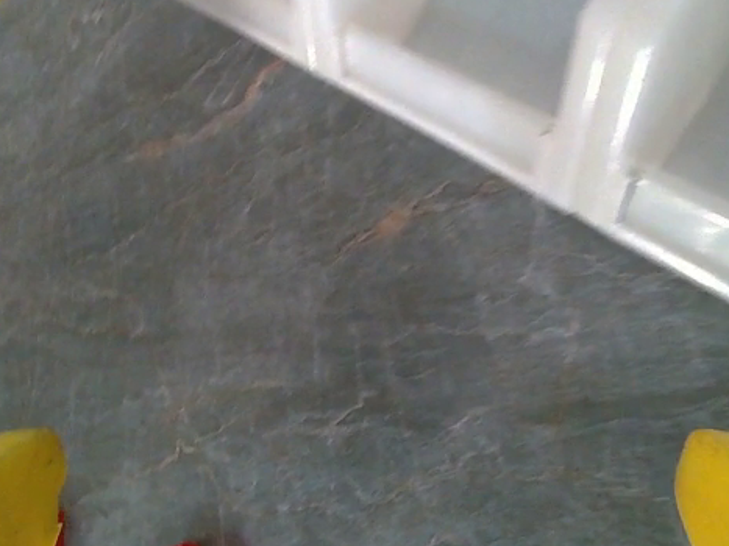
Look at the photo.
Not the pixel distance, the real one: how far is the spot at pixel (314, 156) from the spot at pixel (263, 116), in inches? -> About 1.7in
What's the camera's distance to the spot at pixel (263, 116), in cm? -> About 30.4cm
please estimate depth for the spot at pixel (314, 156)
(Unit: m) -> About 0.284m
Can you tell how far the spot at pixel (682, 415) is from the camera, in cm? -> About 19.5cm
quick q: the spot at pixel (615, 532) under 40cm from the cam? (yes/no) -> Yes
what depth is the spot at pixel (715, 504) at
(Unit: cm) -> About 8.7cm
